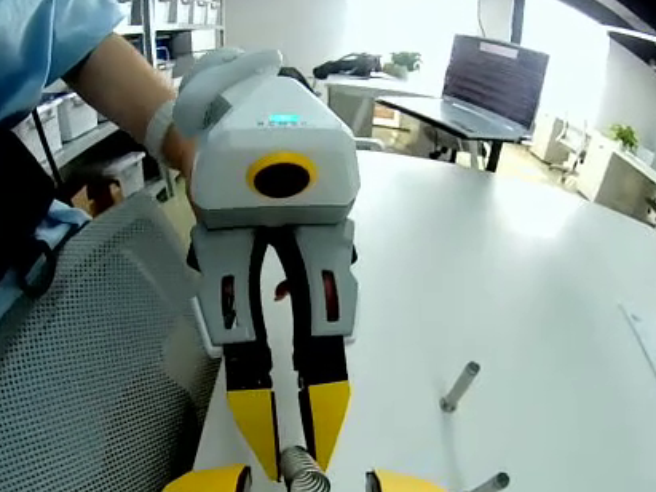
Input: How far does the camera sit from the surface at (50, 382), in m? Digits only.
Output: 0.153
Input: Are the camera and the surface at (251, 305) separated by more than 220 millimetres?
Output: nope
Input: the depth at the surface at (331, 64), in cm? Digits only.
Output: 254.2
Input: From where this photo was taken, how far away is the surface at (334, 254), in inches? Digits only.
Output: 6.7
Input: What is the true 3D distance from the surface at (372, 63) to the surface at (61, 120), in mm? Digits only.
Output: 2410
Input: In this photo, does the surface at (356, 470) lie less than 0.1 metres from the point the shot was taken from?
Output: nope
